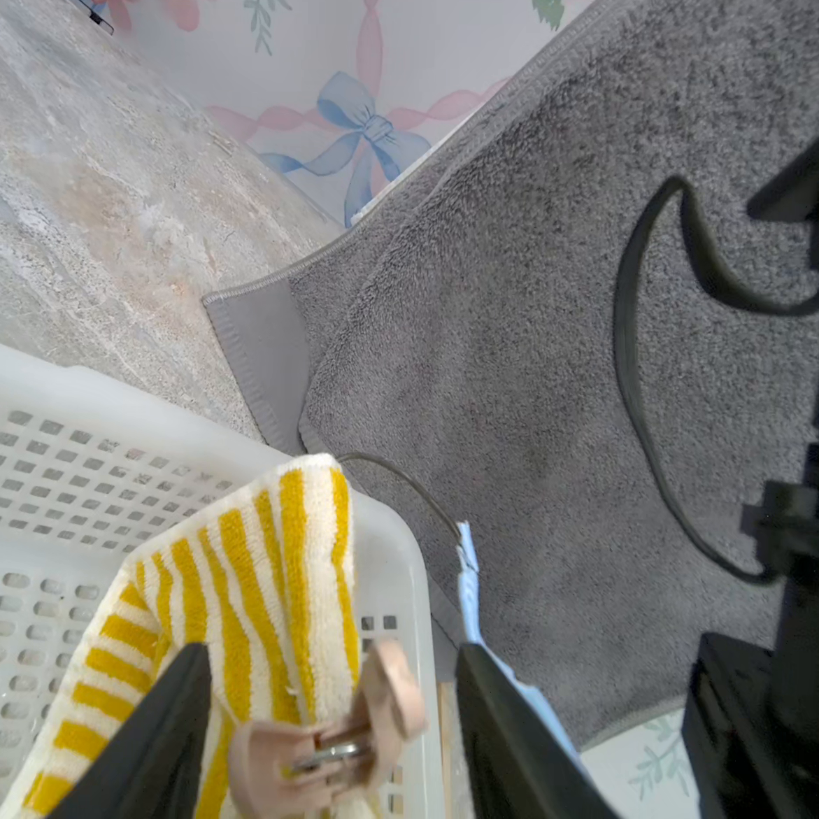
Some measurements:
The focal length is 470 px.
left or right from the jaws to the yellow-and-white striped towel at (272,561) = left
jaw tips to the yellow-and-white striped towel at (272,561) forward along the gripper's axis (inches) = 2
